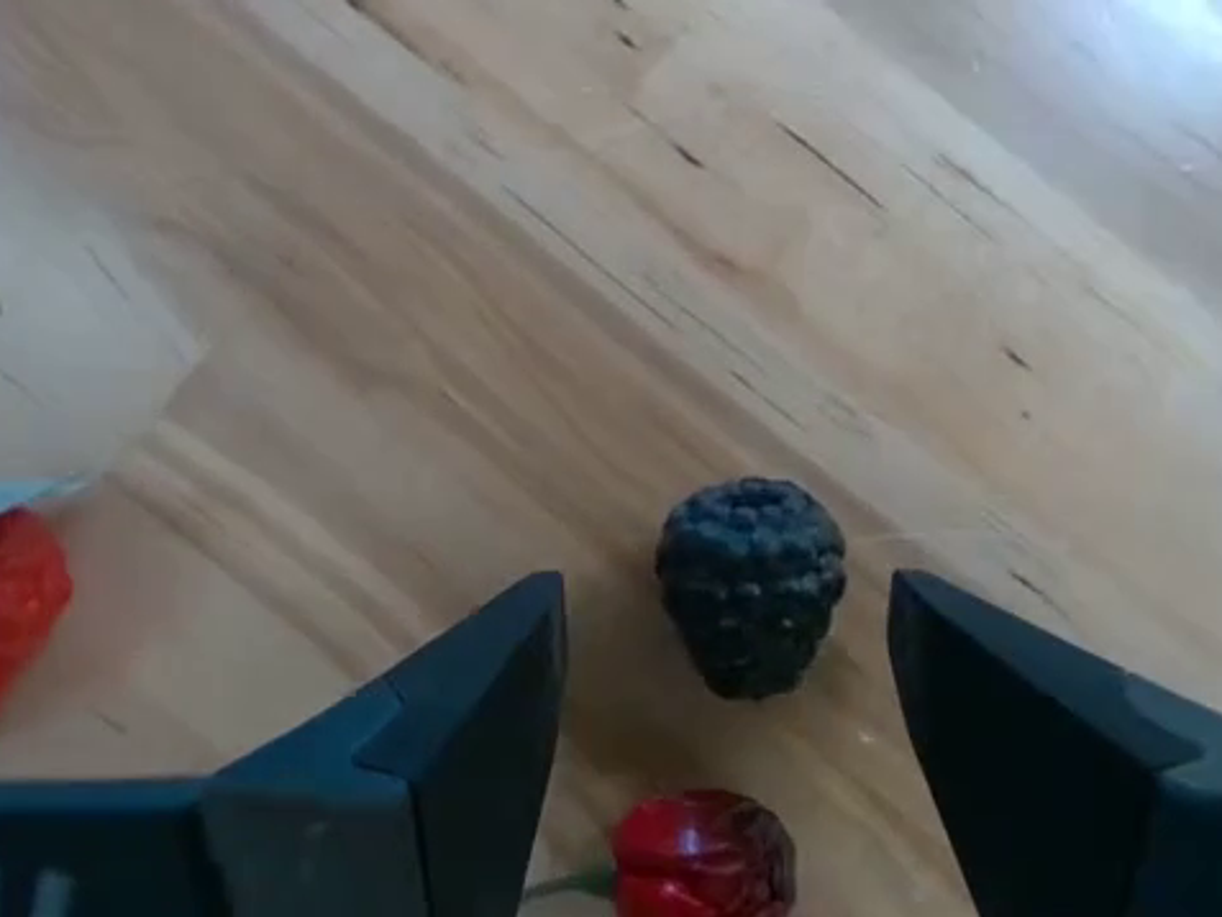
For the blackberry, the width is 0.022 meters.
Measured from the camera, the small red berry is 0.097 meters away.
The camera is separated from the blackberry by 0.097 meters.
